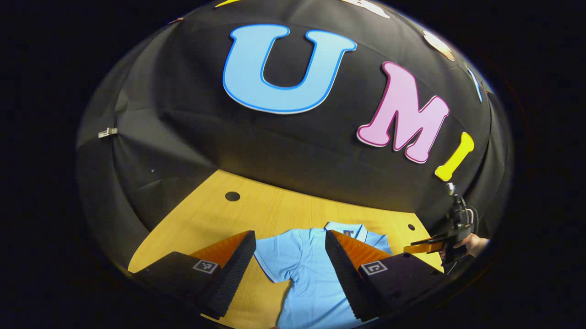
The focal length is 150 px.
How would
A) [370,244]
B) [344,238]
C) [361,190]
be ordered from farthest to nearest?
[361,190]
[370,244]
[344,238]

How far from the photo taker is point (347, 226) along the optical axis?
453 mm

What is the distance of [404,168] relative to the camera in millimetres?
408

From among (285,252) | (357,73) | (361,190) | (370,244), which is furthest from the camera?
(361,190)

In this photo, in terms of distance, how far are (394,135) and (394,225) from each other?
0.48 m

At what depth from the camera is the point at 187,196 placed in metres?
0.39

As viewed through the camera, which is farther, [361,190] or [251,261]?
[361,190]

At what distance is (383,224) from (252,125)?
0.68m

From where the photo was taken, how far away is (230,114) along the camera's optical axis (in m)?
0.35

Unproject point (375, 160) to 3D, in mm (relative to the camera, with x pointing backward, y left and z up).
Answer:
(-406, -262, 20)

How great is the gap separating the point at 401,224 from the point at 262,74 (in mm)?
873

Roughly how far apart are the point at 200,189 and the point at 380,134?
61.5cm

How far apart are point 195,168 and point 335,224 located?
0.57 metres

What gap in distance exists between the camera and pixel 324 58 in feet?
0.79

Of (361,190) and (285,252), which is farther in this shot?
(361,190)

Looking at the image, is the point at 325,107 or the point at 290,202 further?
the point at 290,202

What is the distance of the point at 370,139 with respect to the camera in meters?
0.36

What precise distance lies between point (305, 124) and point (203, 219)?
0.41 metres

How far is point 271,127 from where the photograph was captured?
371mm

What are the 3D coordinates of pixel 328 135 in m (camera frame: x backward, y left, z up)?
(-0.373, -0.096, 0.093)

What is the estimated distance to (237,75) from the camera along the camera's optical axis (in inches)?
10.88

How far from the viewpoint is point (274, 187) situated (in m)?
0.58

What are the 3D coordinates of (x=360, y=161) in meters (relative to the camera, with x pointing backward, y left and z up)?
(-0.414, -0.209, 0.018)
